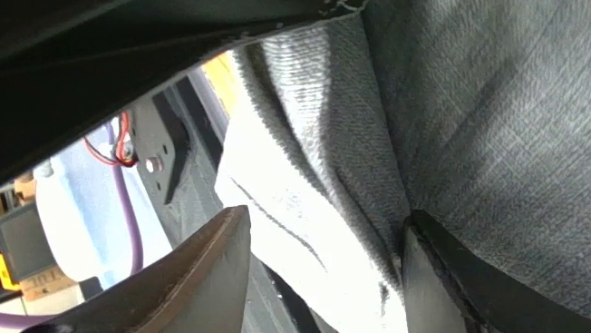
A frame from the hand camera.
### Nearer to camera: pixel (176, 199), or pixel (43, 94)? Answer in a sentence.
Pixel (43, 94) is in front.

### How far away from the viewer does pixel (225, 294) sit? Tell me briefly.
Looks like 121 mm.

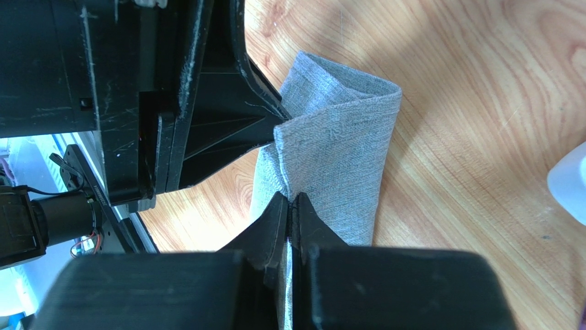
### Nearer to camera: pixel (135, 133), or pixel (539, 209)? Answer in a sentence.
Pixel (135, 133) is in front.

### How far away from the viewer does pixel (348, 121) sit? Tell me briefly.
Looks like 145 mm.

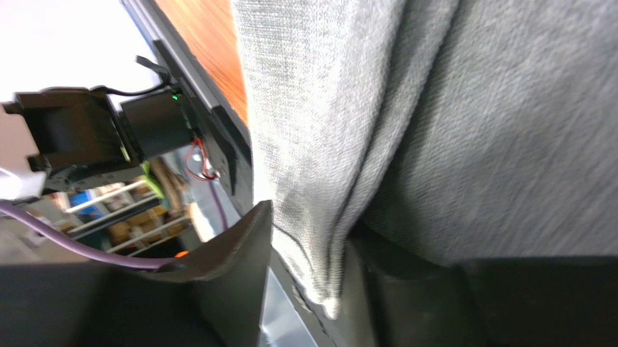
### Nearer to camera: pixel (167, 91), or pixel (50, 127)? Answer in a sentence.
Pixel (50, 127) is in front.

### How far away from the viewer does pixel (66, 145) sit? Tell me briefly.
Looks like 247 mm.

